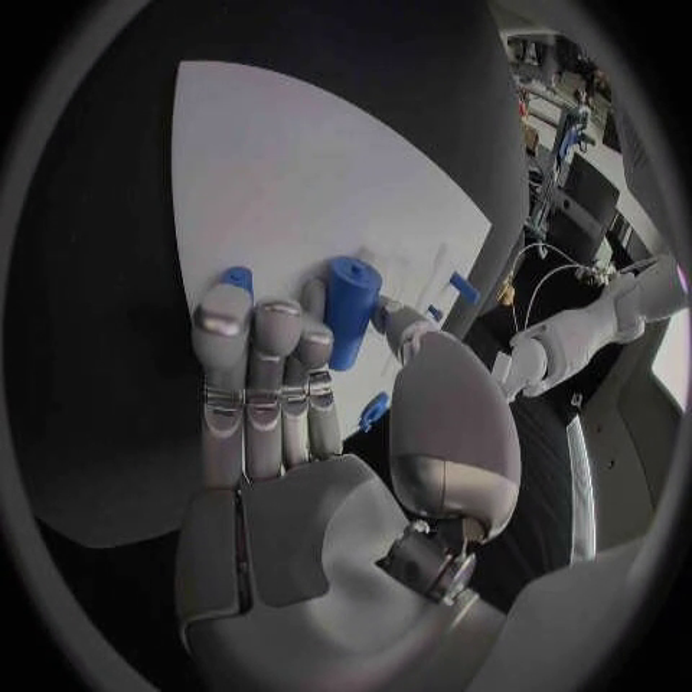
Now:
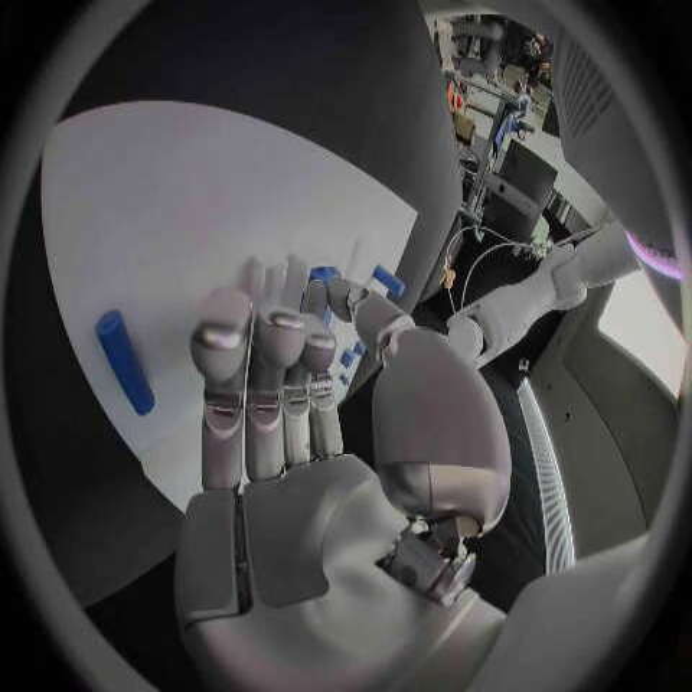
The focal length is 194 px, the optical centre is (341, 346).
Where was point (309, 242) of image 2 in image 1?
[405, 240]
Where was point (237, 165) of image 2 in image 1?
[360, 156]
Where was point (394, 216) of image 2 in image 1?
[468, 225]
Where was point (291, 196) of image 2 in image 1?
[398, 194]
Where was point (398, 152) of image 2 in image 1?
[481, 163]
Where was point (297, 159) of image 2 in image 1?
[406, 161]
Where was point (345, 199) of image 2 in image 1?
[437, 204]
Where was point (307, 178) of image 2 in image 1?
[412, 179]
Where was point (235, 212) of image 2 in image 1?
[353, 199]
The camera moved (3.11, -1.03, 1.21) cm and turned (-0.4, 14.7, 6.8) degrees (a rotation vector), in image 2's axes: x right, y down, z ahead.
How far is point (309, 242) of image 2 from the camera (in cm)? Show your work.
Same point in image 1: (405, 240)
Lens distortion: too large to triangulate
Depth by eye ≈ 14.4 cm
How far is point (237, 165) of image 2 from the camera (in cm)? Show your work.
Same point in image 1: (360, 156)
Lens distortion: too large to triangulate
Depth by eye ≈ 7.4 cm
